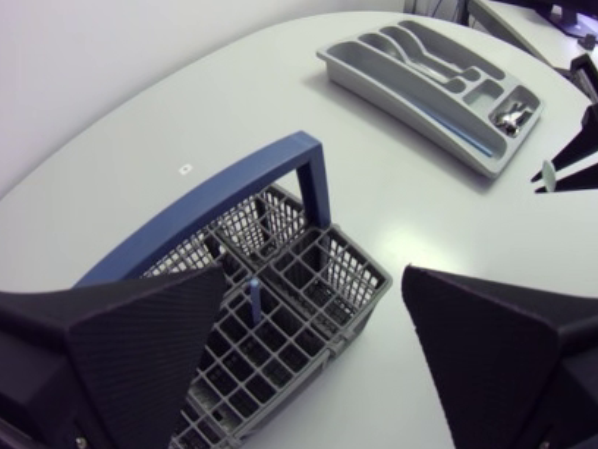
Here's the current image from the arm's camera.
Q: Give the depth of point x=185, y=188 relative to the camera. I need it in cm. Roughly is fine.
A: Point x=185, y=188 sits about 43 centimeters away.
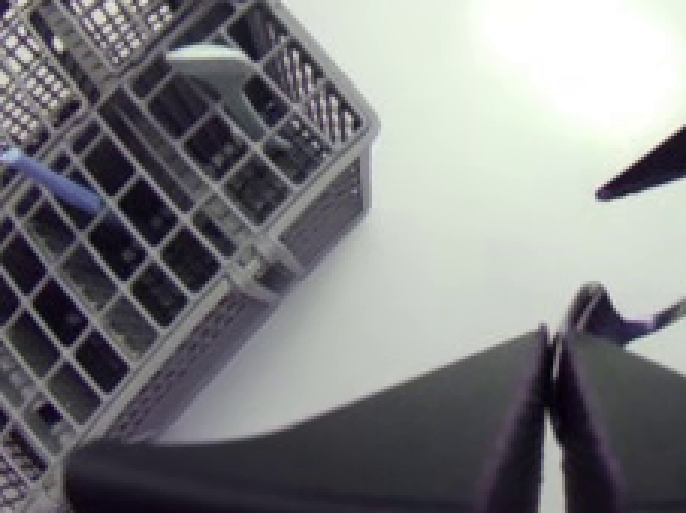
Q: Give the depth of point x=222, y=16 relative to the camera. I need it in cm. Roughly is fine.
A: Point x=222, y=16 sits about 22 centimeters away.
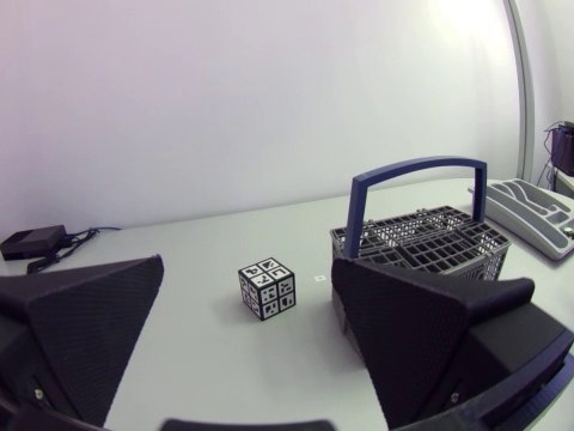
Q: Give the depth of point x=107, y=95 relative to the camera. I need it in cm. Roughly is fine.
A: Point x=107, y=95 sits about 58 centimeters away.
